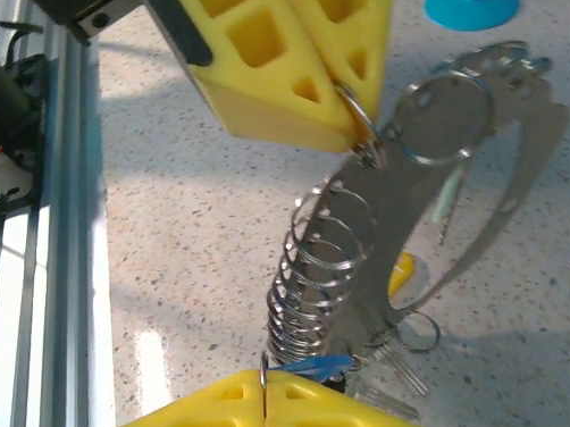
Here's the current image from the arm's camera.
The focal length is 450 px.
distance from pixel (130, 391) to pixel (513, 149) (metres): 0.285
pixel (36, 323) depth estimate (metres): 0.282
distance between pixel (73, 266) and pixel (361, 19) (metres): 0.281
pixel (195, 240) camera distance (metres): 0.299
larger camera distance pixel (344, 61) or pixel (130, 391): pixel (130, 391)
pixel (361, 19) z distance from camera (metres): 0.096
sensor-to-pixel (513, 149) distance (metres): 0.302
